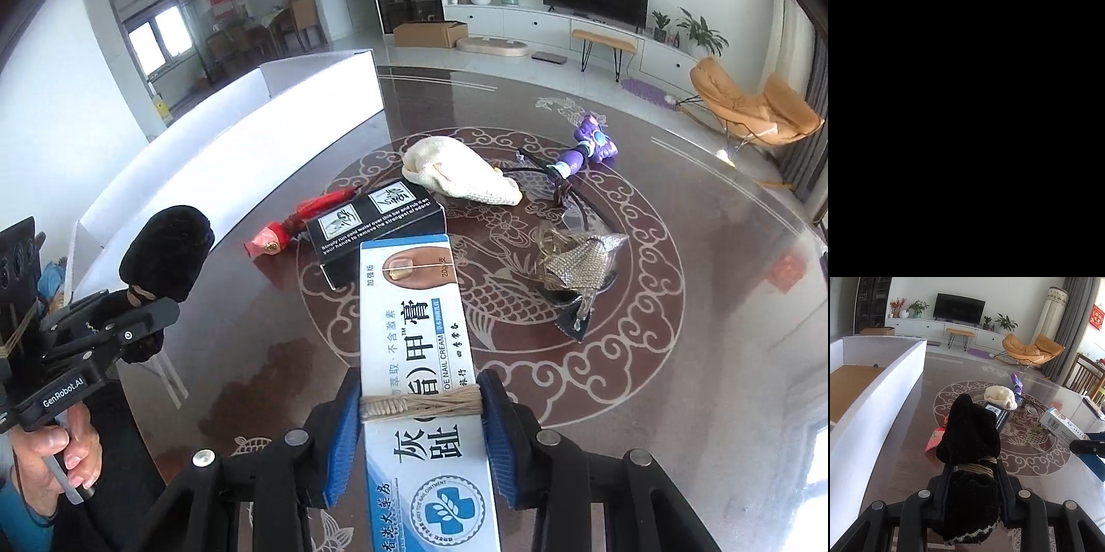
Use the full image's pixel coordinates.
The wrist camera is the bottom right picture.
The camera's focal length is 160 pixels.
the white-walled cardboard box at [856, 415] distance from lens: 5.4 in.
spatial distance the white-walled cardboard box at [856, 415] to the point at [1001, 490]: 6.1 in.
distance camera to the point at [1039, 315]: 96.5 in.
farther from camera (the point at [898, 544] vs the point at [1032, 430]): The point at [1032, 430].
depth gap the point at [858, 365] vs the point at [1036, 473]: 5.8 in.
camera depth of the point at [971, 381]: 19.2 in.
